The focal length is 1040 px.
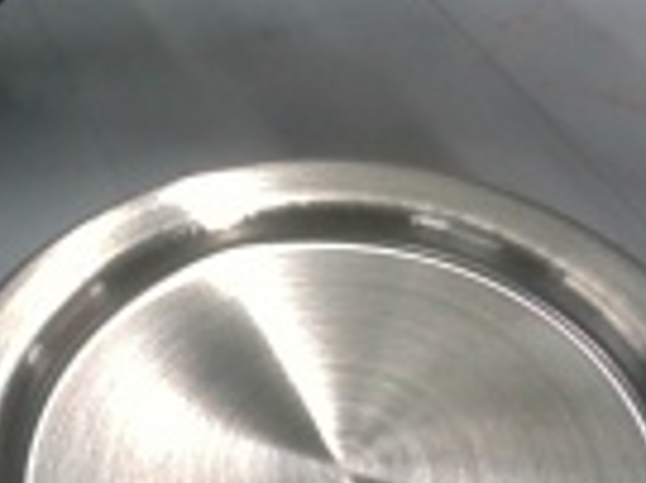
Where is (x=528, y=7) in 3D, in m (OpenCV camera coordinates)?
(0.050, -0.057, 0.270)

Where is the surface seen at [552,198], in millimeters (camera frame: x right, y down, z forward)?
(46, -8, 220)

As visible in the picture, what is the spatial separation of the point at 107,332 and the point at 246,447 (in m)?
0.015

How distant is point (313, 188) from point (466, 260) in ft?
0.046

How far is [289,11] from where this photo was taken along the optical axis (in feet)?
0.875

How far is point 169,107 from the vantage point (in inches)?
9.42

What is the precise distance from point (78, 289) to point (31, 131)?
0.528ft

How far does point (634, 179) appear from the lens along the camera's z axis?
0.225m

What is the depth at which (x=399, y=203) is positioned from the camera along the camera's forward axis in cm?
8.9

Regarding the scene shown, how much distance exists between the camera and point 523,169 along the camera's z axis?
0.227 m

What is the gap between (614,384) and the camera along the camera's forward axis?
0.265ft

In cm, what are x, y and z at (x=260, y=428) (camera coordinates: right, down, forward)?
(-0.5, 1.4, 7.7)

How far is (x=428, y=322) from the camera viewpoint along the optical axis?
83mm

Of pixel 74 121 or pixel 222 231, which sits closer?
pixel 222 231

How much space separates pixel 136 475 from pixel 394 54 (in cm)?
19.3

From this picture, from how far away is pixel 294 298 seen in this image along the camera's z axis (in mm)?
83

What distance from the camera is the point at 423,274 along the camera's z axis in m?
0.085

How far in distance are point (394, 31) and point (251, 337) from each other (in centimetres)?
19.1

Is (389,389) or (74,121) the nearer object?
(389,389)

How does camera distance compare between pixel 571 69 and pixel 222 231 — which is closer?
pixel 222 231
